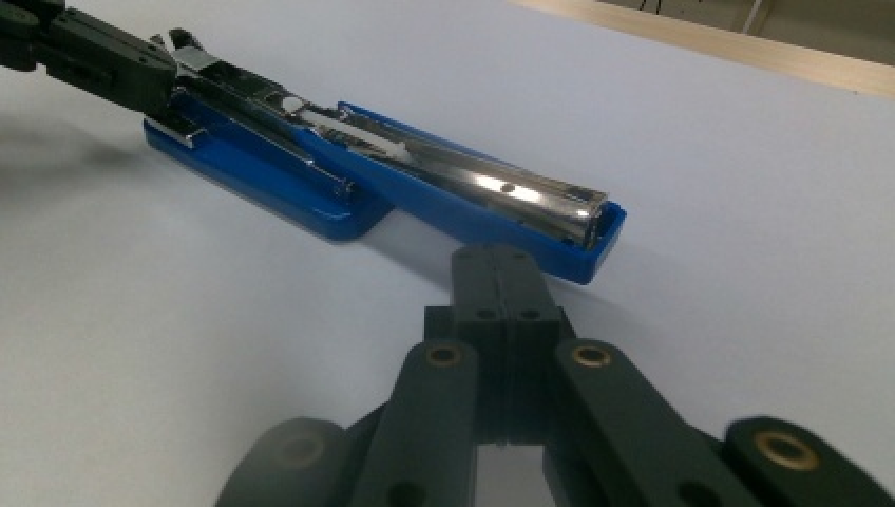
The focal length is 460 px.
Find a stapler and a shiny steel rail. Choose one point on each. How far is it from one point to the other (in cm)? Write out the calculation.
Stapler: pixel (423, 180), depth ≈ 14.6 cm
Shiny steel rail: pixel (528, 191), depth ≈ 12.9 cm
Difference across the image ≈ 3.1 cm
Depth difference = 14.6 − 12.9 = 1.7 cm
Total distance = √(difference across the image² + depth difference²) = √(3.1² + 1.7²) = 3.5 cm
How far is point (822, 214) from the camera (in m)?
0.175
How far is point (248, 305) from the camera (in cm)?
15.2
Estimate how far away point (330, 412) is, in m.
0.126
